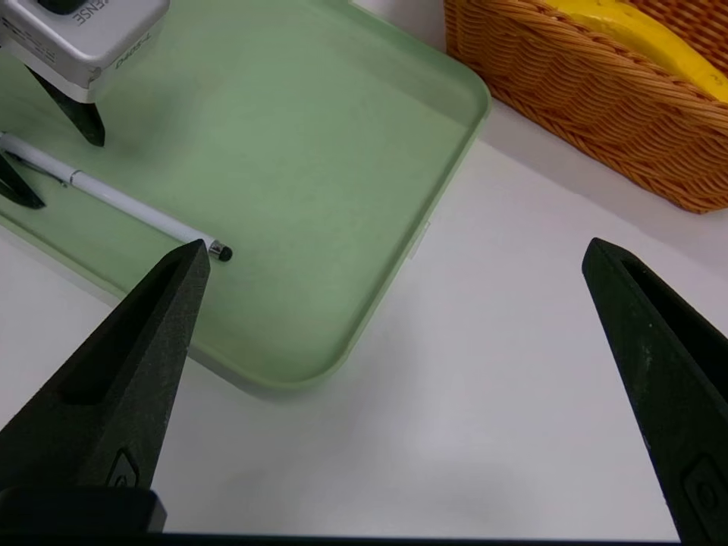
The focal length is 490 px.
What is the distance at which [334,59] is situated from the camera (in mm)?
341

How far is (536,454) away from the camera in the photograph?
0.811 feet

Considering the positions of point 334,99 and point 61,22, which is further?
point 334,99

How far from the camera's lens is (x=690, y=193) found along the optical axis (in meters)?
0.336

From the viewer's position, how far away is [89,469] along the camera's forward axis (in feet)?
0.201

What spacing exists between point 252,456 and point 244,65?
0.797 feet

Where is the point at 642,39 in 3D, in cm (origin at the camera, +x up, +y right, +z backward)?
(16.6, 19.7, -35.3)

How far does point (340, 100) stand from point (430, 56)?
81mm

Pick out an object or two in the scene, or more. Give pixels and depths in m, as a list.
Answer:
- pen [112,202]: 0.252 m
- banana [666,52]: 0.349 m

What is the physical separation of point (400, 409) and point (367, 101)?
0.203 m

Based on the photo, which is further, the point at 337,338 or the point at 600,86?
the point at 600,86

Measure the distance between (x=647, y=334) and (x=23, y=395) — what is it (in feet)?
0.773

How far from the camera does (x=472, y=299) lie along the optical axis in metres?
0.281

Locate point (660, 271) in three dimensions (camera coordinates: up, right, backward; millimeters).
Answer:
(1, 192, -322)

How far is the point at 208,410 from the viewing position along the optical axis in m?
0.222

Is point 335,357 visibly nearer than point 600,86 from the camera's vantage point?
Yes

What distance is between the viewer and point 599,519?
0.239m

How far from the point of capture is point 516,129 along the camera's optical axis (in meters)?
0.354
